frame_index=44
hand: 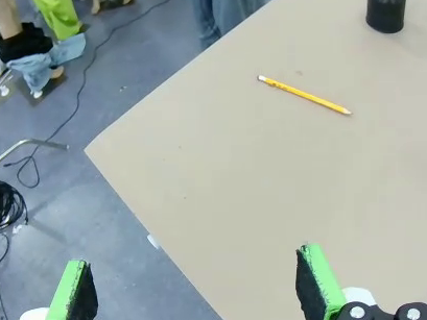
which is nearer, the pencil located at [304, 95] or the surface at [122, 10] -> The pencil located at [304, 95] is closest.
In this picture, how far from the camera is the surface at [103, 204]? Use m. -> About 1.67 meters from the camera.
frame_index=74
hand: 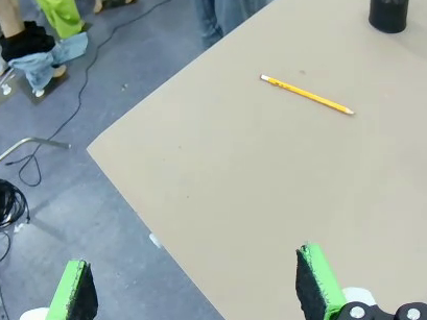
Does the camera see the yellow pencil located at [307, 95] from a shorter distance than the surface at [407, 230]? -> no
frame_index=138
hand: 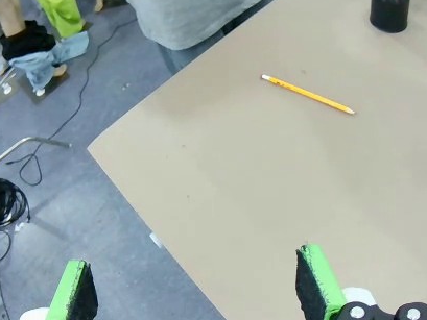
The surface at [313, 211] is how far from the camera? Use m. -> I'd say 0.52 meters.
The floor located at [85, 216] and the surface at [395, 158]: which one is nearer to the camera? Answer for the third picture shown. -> The surface at [395, 158], by the look of it.
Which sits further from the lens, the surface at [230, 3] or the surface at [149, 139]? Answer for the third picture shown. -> The surface at [230, 3] is the farther one.
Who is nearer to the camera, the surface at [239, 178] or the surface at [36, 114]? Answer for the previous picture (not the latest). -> Should be the surface at [239, 178].
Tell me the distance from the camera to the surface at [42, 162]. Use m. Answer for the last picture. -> Somewhere near 1.89 meters.
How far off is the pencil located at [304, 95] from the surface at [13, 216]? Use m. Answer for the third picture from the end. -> They're about 1.68 meters apart.
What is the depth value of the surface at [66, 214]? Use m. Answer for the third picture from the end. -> 1.68 meters or so.
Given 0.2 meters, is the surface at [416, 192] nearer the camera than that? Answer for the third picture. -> no
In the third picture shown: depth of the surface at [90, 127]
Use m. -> Its depth is about 1.94 meters.
